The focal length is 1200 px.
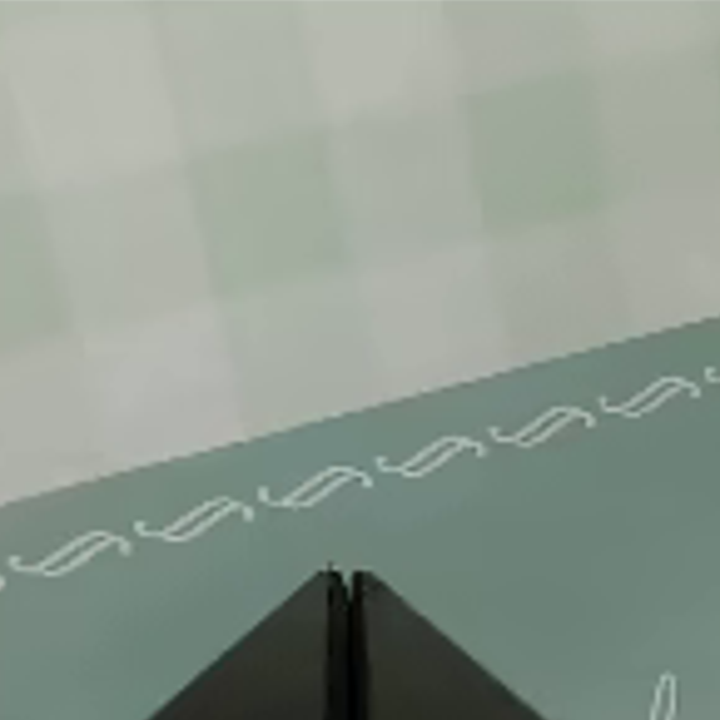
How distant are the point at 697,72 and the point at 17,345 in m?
0.210

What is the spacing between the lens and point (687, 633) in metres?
0.371

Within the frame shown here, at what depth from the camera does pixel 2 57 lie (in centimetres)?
31.1

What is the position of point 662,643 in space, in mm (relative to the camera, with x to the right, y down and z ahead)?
(95, 89, 369)

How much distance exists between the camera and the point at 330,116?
0.332 meters

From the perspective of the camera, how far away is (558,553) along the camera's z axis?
35.9cm

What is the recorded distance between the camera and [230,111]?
1.068ft

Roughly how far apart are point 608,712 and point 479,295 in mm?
137

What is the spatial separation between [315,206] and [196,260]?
0.119 feet

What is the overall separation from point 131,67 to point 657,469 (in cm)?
19.3

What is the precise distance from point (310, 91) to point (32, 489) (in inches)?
5.19

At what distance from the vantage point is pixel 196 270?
32.7cm

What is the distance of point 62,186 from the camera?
31.7cm

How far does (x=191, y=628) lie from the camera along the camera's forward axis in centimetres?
33.5

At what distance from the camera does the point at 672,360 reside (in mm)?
362

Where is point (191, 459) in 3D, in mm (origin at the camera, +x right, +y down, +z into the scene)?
(-47, 28, 331)

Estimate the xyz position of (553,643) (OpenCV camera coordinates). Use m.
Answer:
(0.059, 0.087, 0.361)

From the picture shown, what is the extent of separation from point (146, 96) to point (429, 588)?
6.30 inches
